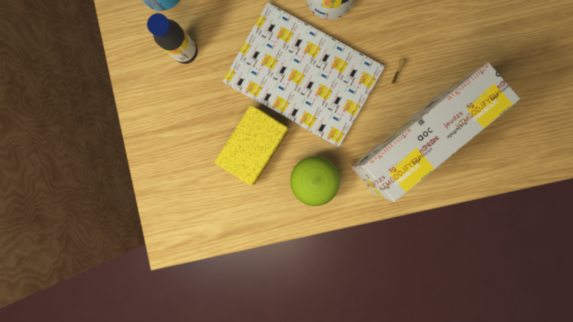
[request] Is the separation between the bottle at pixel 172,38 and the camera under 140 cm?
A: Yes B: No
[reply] A
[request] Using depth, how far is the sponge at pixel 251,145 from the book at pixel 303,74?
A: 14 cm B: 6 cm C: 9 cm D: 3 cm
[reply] A
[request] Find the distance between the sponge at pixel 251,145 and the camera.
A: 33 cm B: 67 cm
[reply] B
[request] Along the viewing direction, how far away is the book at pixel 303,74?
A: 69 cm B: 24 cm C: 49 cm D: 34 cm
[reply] A
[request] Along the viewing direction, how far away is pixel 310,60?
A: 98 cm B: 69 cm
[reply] B
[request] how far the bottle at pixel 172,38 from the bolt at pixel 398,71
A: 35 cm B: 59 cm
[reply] A
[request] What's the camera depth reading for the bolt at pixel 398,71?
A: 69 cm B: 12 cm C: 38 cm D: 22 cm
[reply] A
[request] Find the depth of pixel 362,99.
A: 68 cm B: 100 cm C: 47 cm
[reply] A
